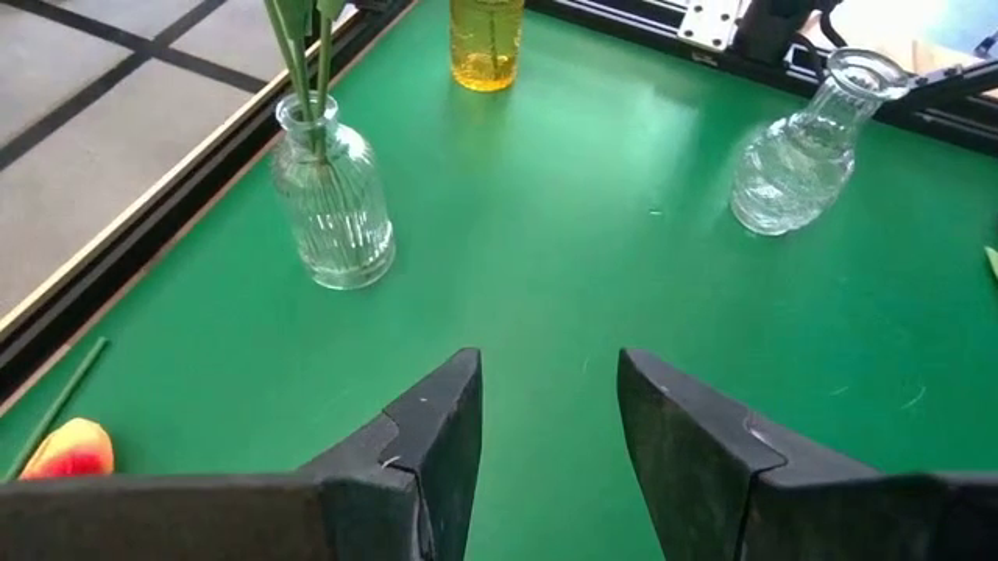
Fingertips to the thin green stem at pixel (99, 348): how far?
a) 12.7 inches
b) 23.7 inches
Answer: a
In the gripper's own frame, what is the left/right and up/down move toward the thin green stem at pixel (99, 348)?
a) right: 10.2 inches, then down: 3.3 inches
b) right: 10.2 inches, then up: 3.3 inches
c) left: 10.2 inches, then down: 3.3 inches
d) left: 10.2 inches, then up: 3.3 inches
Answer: c
